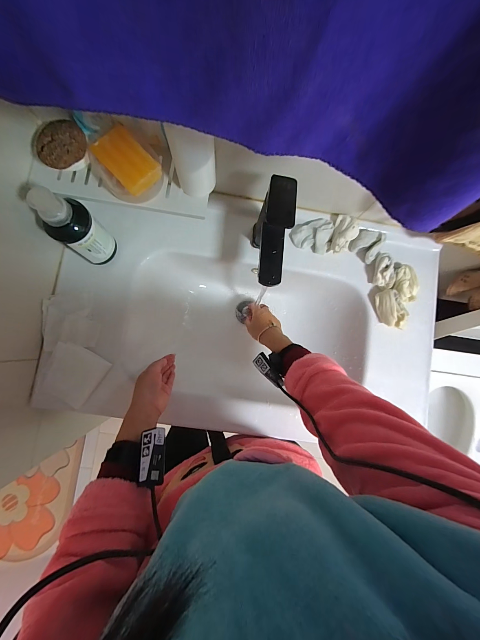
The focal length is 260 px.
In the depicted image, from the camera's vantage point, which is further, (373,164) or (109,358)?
(109,358)

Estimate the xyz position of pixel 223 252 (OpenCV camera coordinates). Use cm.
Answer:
(-3.5, -14.7, 57.3)

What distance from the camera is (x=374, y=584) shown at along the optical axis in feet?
0.52

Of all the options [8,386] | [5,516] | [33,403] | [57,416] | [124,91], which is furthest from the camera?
[5,516]

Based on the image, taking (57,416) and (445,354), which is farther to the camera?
(445,354)

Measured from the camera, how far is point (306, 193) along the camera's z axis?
0.57 meters

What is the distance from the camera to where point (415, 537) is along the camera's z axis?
170 mm

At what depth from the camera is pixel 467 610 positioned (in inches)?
5.13

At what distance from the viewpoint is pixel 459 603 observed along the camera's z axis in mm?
134

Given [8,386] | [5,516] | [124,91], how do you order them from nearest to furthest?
1. [124,91]
2. [8,386]
3. [5,516]

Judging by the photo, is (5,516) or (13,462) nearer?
(13,462)

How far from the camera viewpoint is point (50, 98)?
0.22 meters

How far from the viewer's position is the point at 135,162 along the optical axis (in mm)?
390

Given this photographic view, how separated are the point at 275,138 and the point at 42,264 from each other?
486 millimetres

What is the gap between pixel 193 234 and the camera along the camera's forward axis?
0.56 meters

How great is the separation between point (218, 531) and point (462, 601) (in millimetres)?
168

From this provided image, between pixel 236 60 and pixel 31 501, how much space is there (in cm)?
159.8

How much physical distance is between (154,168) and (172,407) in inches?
16.50

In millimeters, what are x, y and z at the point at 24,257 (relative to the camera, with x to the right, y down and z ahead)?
(-377, -109, 463)

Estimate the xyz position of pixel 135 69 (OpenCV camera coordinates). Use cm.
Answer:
(-7.4, -17.8, 18.8)

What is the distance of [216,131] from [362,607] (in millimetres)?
341

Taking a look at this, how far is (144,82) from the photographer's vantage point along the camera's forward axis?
19.5 cm

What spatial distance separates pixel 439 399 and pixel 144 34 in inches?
54.39
